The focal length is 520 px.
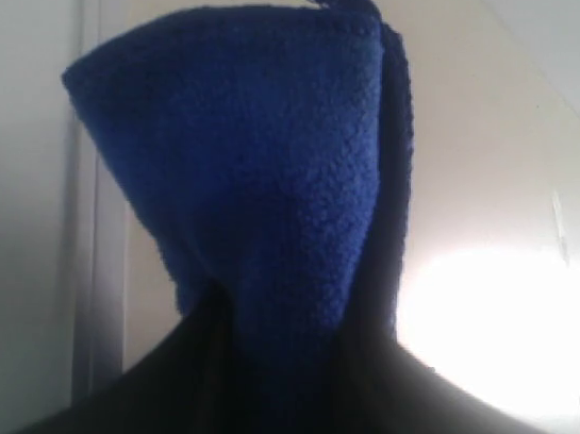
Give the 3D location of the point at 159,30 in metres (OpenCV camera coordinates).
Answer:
(-0.022, -0.032, 0.088)

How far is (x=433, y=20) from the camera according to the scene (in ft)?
1.242

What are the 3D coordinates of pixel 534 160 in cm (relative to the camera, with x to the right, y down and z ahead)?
(23.9, -5.6, 52.0)

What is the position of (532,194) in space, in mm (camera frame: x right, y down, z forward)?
(224, -21, 493)

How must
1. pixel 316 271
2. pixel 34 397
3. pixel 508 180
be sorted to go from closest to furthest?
pixel 316 271 → pixel 34 397 → pixel 508 180

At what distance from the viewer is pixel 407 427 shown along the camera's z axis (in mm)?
61

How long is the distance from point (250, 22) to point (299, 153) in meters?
0.024

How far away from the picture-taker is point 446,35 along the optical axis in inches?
15.50

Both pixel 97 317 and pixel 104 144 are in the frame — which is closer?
pixel 104 144

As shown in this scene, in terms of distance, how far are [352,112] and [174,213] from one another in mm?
39

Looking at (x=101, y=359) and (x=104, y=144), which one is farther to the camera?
(x=101, y=359)

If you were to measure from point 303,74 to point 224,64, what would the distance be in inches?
0.55

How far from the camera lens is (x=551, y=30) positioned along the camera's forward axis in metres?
0.517

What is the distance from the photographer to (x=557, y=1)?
477 mm

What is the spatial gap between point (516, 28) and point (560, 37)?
0.058 meters

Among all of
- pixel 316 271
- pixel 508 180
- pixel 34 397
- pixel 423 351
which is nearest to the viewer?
pixel 316 271

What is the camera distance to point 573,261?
0.564m

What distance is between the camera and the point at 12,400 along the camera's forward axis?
0.122 m

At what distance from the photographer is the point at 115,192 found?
15.2 cm

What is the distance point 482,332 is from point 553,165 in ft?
1.020

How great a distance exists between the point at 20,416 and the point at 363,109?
0.342 ft

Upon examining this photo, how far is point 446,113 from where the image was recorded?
36.7cm

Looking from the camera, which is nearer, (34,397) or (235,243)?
(235,243)
